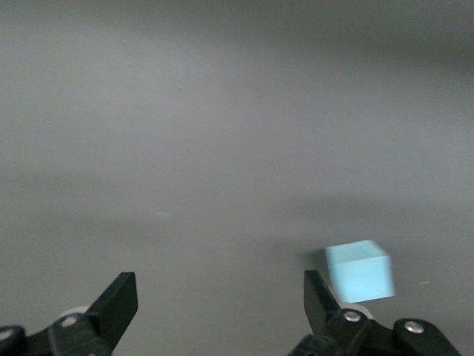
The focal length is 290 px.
depth of the light blue block at [359, 266]
Answer in a sentence. The camera is 38.7 cm from the light blue block at [359, 266].
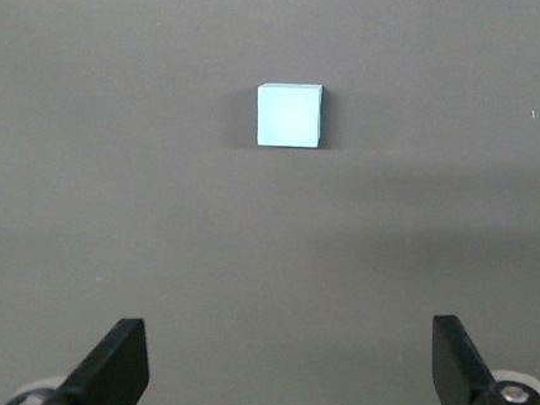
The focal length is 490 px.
depth of the light blue block at [288, 108]
Answer in a sentence. The camera is 48.1 cm from the light blue block at [288, 108].
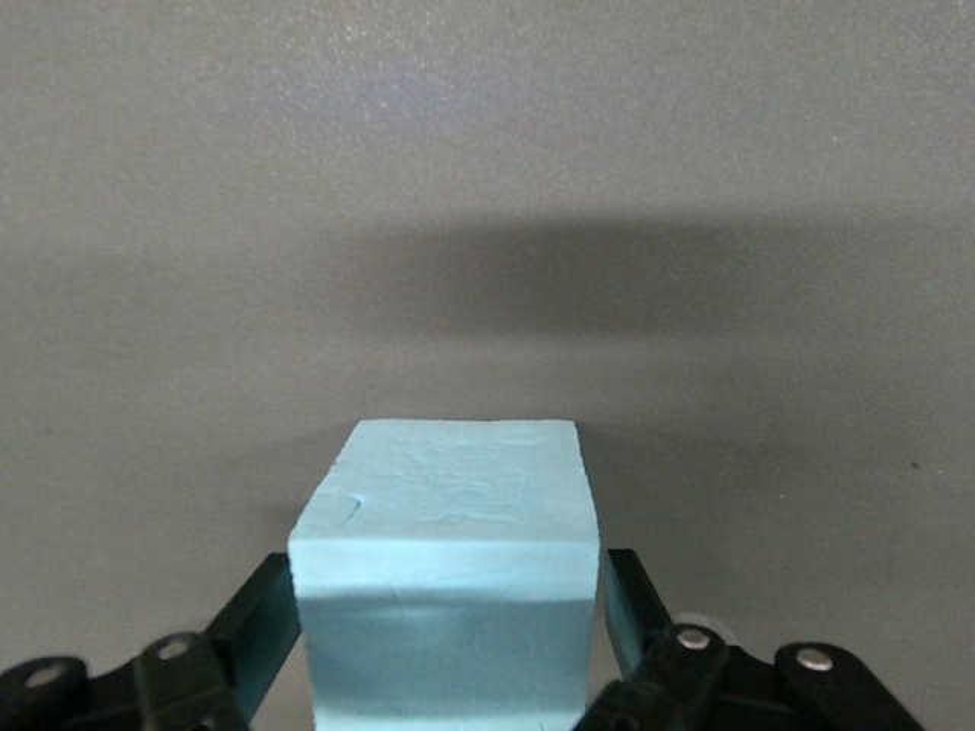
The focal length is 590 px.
depth of the light blue block at [445, 541]
Answer in a sentence. The camera is 11.1 cm from the light blue block at [445, 541].
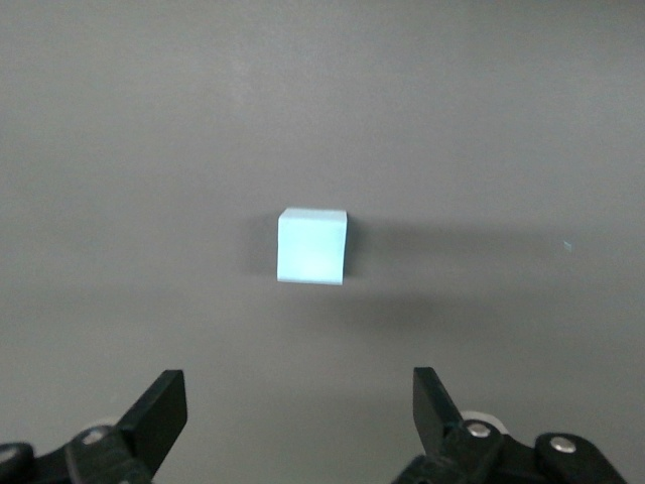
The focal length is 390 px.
depth of the light blue block at [312, 236]
Answer in a sentence. The camera is 34.3 cm from the light blue block at [312, 236].
